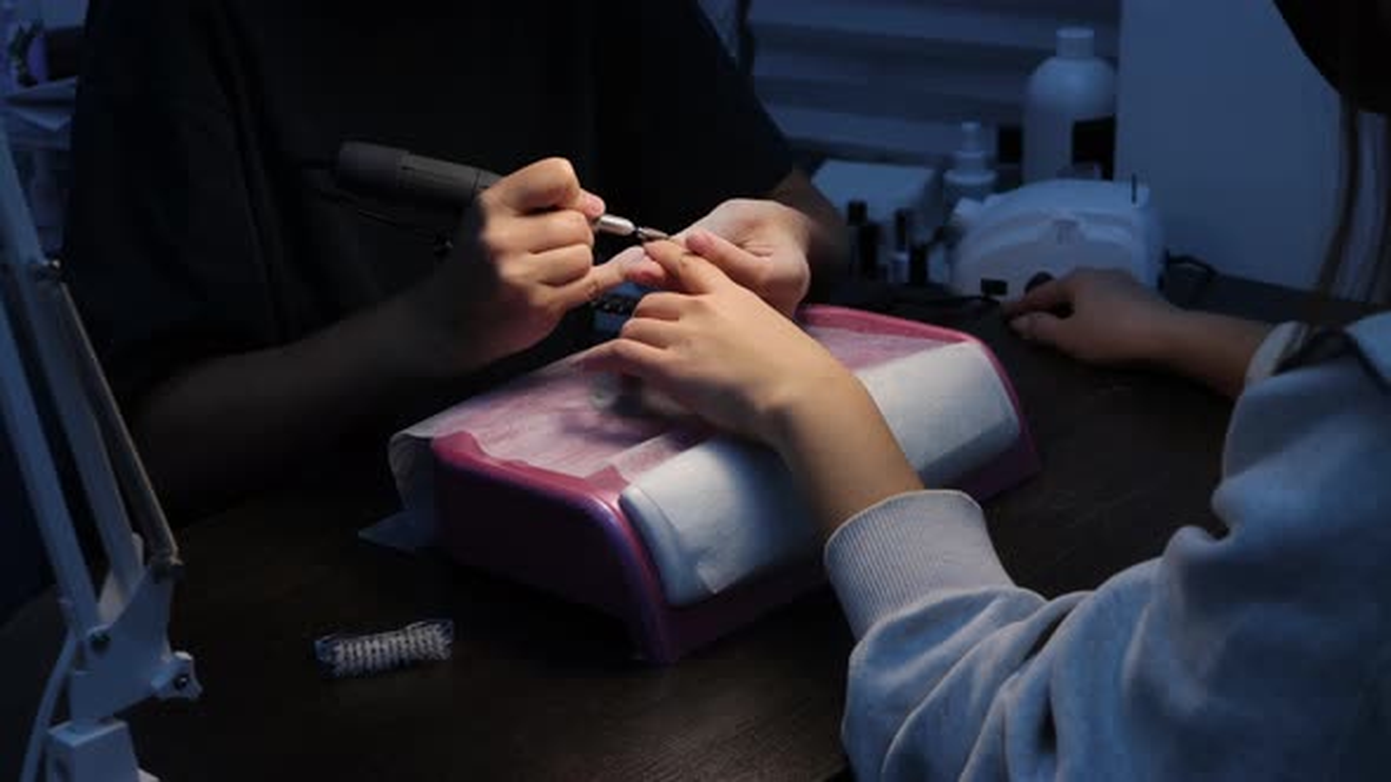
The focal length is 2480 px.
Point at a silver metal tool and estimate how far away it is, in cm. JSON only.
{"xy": [439, 182], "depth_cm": 131.9}
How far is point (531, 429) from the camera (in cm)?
122.6
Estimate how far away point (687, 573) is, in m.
1.128
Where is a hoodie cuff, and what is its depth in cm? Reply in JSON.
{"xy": [911, 554], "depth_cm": 109.3}
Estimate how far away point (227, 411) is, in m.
1.343
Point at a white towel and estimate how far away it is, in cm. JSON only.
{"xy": [762, 502], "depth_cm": 115.9}
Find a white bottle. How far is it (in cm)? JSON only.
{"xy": [1069, 109], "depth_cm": 179.4}
